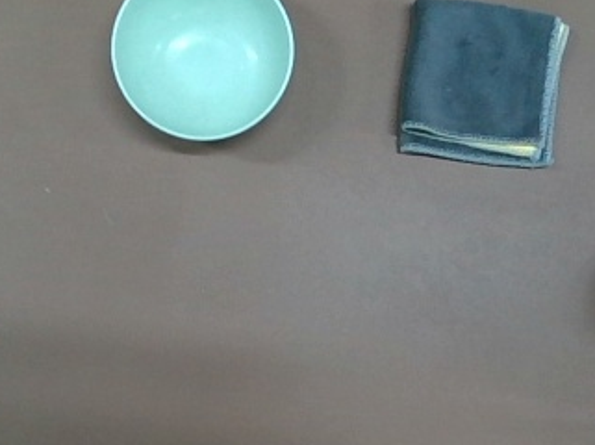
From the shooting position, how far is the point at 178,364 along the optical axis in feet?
1.887

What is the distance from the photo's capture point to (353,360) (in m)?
0.575

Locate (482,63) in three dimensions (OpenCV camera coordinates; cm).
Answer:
(14.7, -12.5, 58.4)

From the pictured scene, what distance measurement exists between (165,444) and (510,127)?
377mm

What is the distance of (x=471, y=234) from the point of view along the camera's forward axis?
58.4 cm

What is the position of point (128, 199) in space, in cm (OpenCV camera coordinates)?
(-13.7, -1.8, 58.9)

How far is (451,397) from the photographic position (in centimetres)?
57.1

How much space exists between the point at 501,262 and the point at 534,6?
21.0 centimetres

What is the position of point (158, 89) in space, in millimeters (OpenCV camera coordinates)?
(-109, -103, 577)

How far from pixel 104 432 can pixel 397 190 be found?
1.015ft

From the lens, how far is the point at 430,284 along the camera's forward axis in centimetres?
58.0

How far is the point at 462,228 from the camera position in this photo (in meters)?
0.585

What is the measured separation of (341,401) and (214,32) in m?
0.313

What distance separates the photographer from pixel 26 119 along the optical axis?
1.957 feet

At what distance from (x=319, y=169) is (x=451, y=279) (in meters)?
0.139

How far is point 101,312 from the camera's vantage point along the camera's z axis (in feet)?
1.903

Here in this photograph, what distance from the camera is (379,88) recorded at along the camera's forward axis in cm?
59.6

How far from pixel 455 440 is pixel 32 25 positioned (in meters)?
0.483
